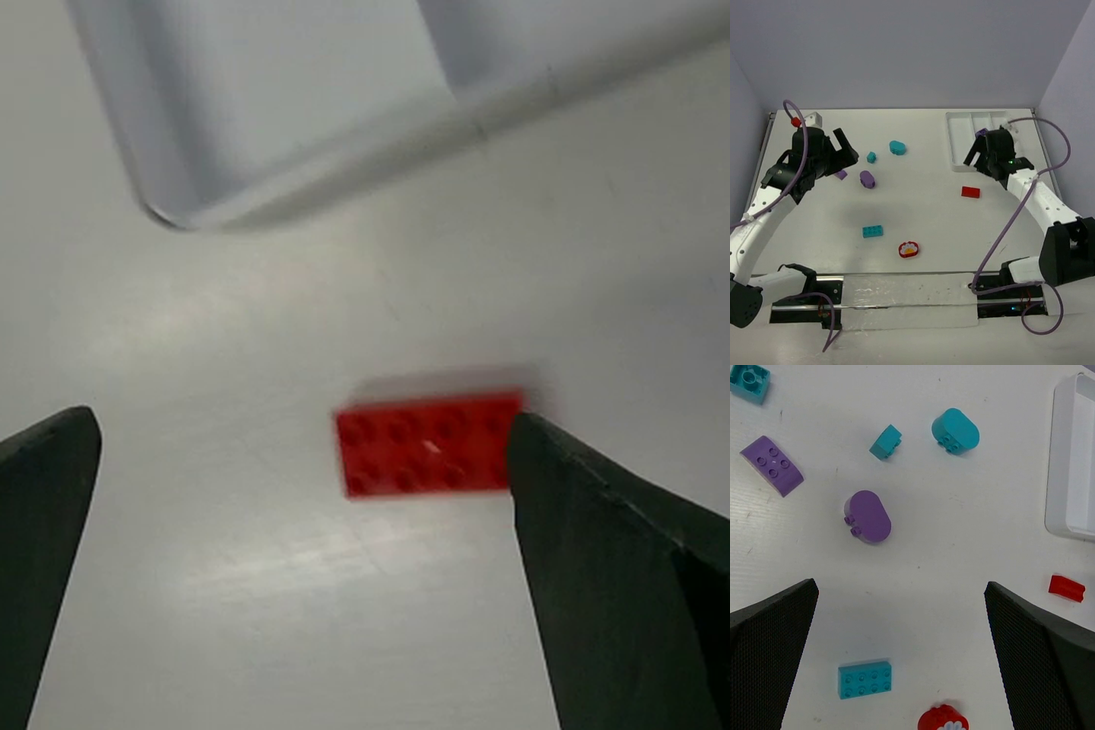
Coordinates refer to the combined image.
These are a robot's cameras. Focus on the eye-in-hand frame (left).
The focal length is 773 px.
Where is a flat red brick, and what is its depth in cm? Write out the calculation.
Position in the image: (429, 444)
Edges: (427, 397), (432, 494)
Size in pixels = sqrt((432 - 427)^2 + (494 - 397)^2) = 97 px
Real size: about 3.2 cm
Depth = focal length * real size / size in pixels = 773 * 3.2 / 97 = 25.5 cm
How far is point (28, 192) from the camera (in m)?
0.314
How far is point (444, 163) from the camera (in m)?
0.261
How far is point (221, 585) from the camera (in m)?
0.309
